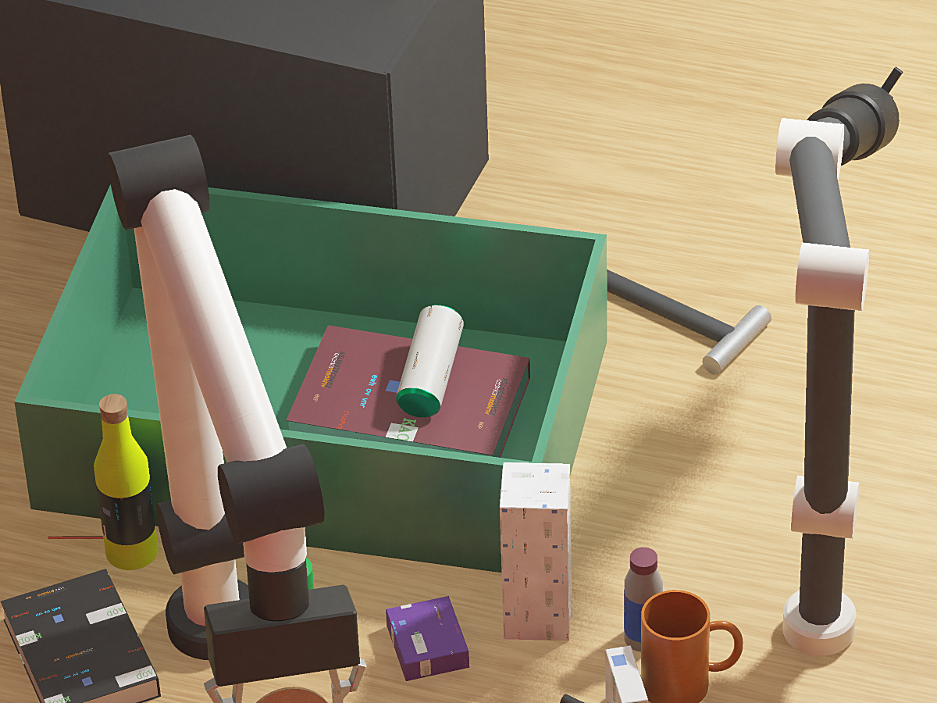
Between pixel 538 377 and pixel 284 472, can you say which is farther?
pixel 538 377

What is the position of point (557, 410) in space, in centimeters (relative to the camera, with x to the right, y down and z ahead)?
(9.8, 6.5, 407.5)

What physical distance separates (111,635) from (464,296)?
649 mm

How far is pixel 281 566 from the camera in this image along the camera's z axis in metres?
3.56

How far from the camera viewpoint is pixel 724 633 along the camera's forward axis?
4.05 meters

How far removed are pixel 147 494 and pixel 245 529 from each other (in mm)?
584

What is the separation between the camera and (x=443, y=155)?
176.51 inches

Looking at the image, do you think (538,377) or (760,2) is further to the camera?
(760,2)

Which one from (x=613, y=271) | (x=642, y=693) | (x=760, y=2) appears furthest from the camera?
(x=760, y=2)

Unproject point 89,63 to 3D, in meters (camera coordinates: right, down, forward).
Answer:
(-0.453, -0.344, 4.388)

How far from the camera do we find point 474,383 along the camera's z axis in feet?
14.12

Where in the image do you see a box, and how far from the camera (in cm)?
(536, 551), 395.3 cm

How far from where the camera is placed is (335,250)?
4.38 metres

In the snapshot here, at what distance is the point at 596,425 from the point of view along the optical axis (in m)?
4.30

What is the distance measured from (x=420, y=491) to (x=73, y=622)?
1.344 ft

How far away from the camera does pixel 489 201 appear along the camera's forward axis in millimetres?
4604

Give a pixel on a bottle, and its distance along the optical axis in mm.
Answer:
[124, 490], 4061 mm

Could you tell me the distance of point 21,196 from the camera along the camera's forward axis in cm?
458.5

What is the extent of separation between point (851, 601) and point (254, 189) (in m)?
0.91
